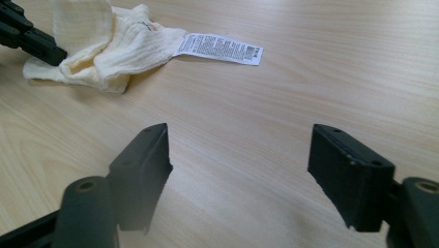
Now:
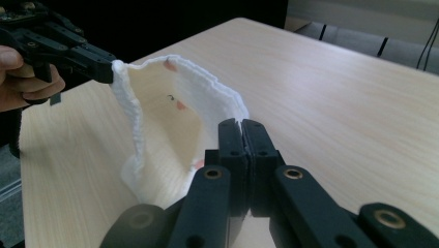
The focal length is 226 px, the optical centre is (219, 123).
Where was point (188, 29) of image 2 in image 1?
out of view
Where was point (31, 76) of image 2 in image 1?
out of view
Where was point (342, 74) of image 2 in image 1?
out of view
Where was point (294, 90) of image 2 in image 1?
out of view
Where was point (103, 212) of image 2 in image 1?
[0, 103]
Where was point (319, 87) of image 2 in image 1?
out of view
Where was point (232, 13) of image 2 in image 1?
out of view
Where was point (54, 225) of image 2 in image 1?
out of view
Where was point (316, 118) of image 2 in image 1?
out of view
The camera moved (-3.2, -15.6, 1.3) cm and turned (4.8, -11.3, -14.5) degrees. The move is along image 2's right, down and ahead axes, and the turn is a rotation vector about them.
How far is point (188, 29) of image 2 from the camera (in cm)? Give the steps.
Match in image 1: out of view, so can't triangulate
Estimated depth ≈ 92.4 cm
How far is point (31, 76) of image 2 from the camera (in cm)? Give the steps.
Match in image 1: out of view, so can't triangulate
Estimated depth ≈ 24.8 cm
